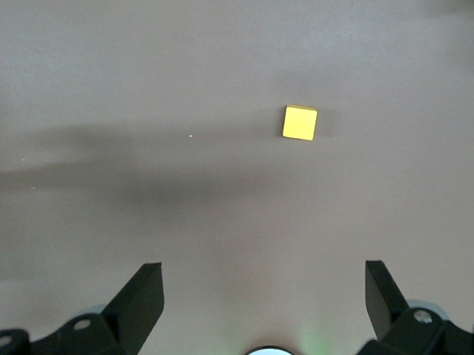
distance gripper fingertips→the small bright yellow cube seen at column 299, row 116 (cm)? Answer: My estimate: 40.8 cm.
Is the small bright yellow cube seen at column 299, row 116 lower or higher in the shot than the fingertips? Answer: In the shot, the small bright yellow cube seen at column 299, row 116 appears higher than the fingertips.
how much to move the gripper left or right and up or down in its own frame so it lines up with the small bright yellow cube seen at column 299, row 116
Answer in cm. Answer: Shift 3.5 cm right and 5.5 cm up.
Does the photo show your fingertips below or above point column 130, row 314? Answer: The fingertips appear above point column 130, row 314 in the photo.
